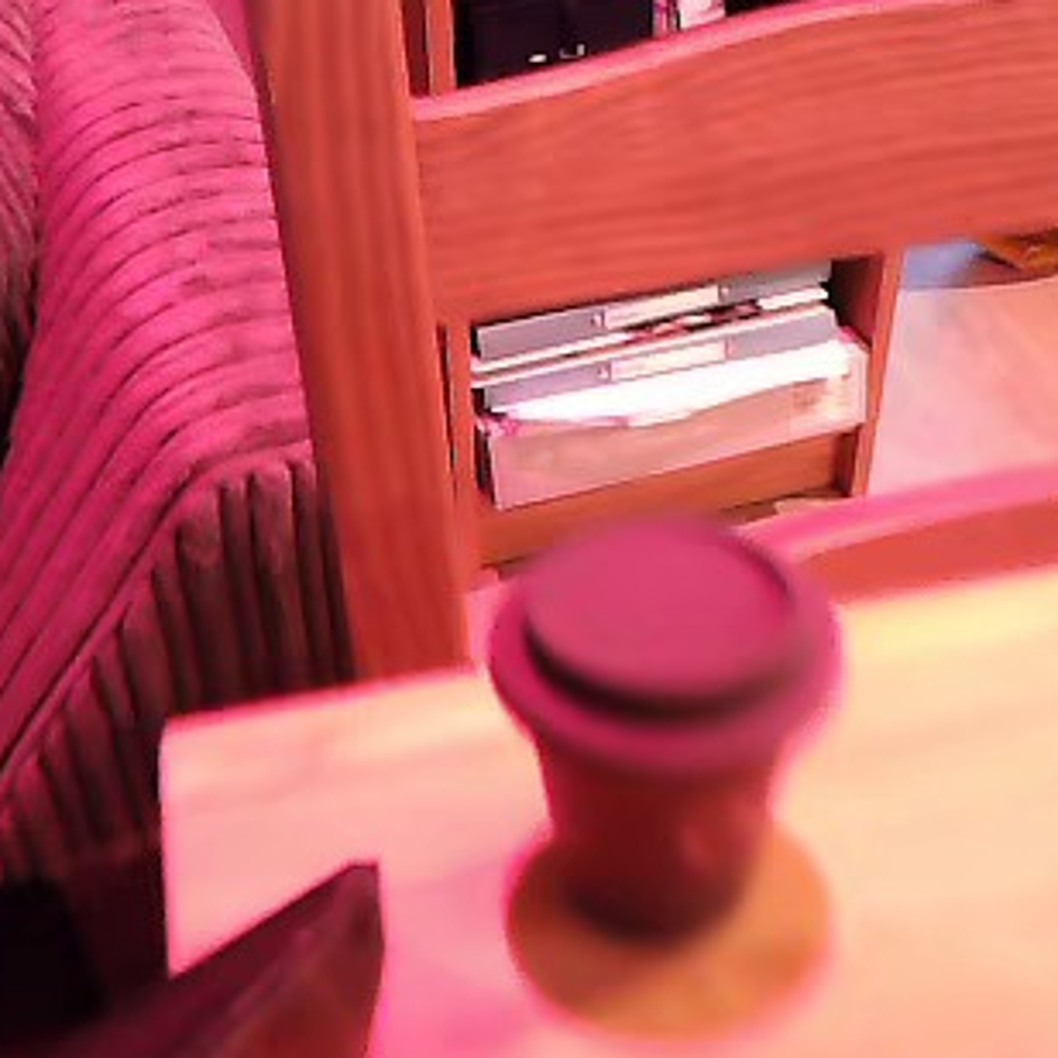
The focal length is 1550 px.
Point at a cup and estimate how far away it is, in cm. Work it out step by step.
Pixel: (657, 657)
Endpoints: (490, 645), (775, 775)
Span in pixels = √((775 − 490)² + (775 − 645)²) = 313 px
Real span ≈ 3.2 cm
Distance = focal length × real span ÷ span in pixels = 1550 × 3.2 ÷ 313 = 15.8 cm
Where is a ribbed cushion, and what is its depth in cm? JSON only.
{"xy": [156, 554], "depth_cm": 49.1}
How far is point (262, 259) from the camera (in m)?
0.57
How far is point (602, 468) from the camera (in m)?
1.38
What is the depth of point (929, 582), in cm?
43.8
